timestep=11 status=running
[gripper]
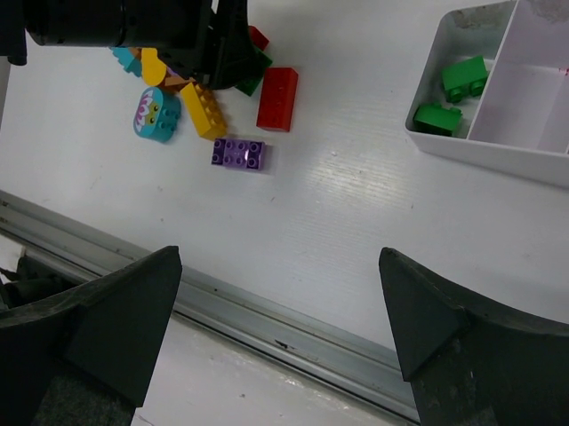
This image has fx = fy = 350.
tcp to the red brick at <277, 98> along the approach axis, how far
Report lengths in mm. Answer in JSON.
{"estimate_mm": 242}

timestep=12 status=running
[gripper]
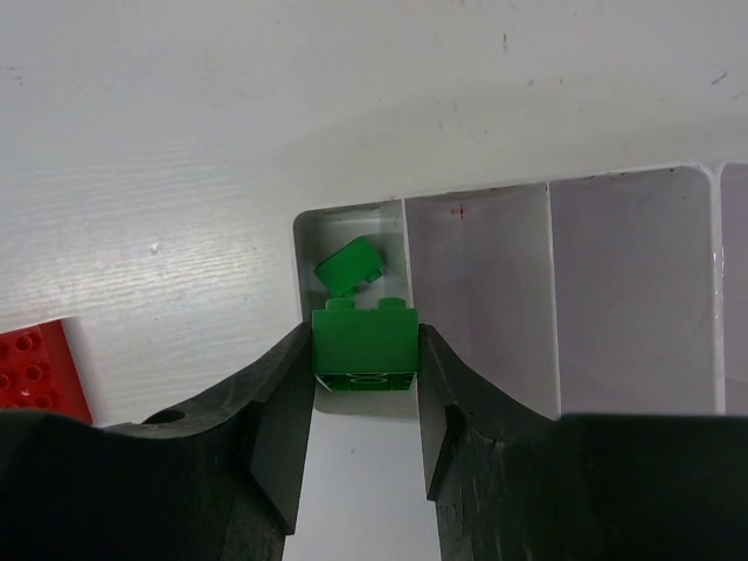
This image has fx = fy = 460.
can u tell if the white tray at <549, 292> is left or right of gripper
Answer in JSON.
{"estimate": "right"}

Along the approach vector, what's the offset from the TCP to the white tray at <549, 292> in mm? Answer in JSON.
{"estimate_mm": 24}

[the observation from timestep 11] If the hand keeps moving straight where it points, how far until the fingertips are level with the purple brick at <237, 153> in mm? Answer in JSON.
{"estimate_mm": 212}

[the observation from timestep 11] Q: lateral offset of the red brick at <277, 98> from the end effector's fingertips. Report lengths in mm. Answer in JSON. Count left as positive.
{"left_mm": 11}

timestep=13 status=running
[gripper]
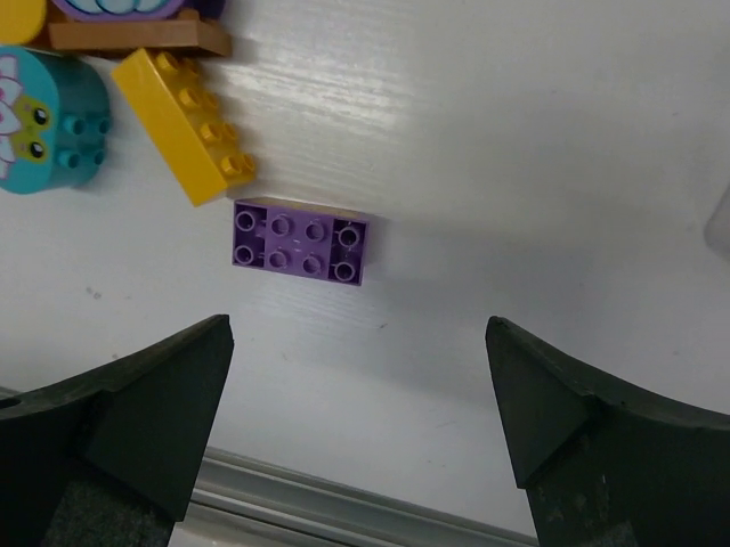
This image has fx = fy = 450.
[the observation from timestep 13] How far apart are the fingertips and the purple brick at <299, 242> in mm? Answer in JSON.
{"estimate_mm": 71}

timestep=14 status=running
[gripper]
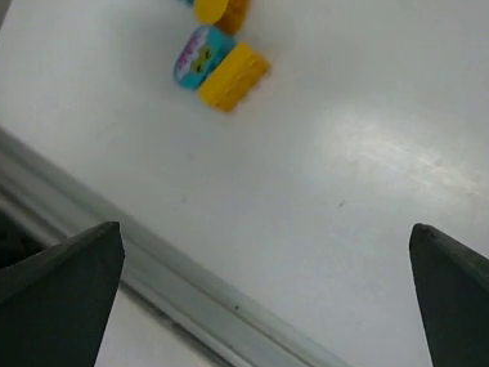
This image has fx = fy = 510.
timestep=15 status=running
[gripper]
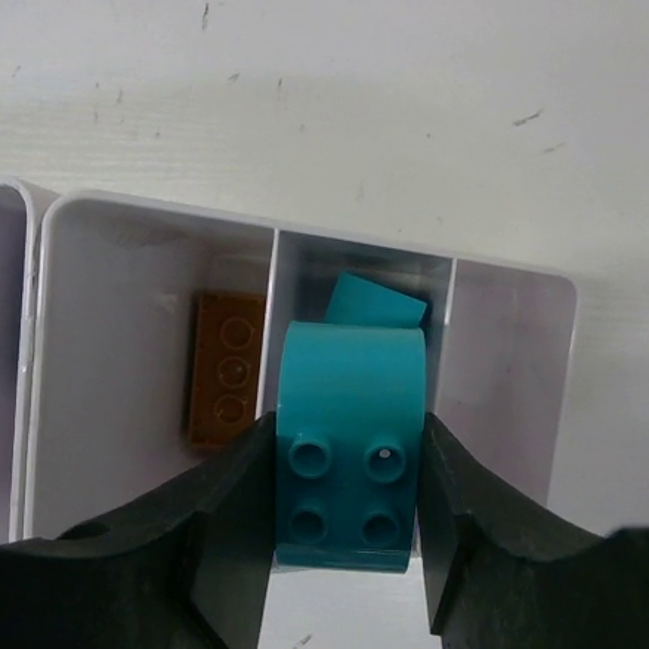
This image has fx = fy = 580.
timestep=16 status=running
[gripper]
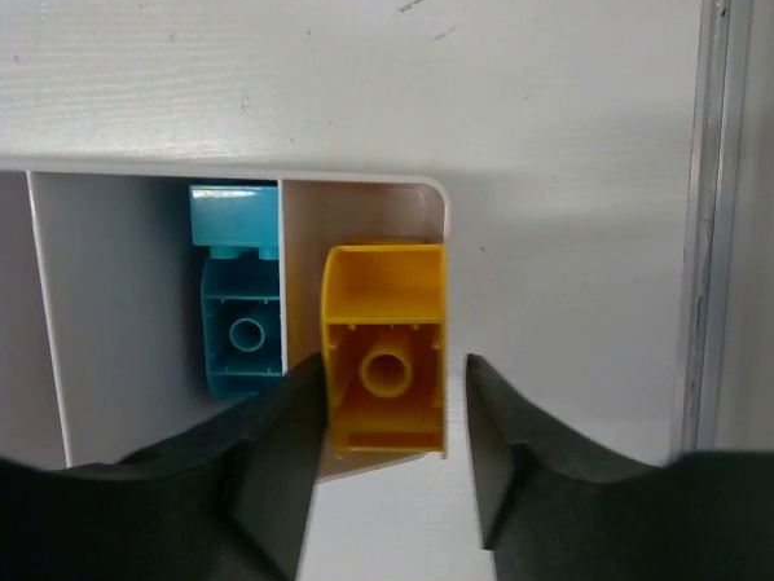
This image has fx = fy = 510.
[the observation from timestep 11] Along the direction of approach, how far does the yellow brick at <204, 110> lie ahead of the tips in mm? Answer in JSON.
{"estimate_mm": 253}

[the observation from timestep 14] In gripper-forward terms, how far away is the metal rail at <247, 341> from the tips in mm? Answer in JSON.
{"estimate_mm": 88}

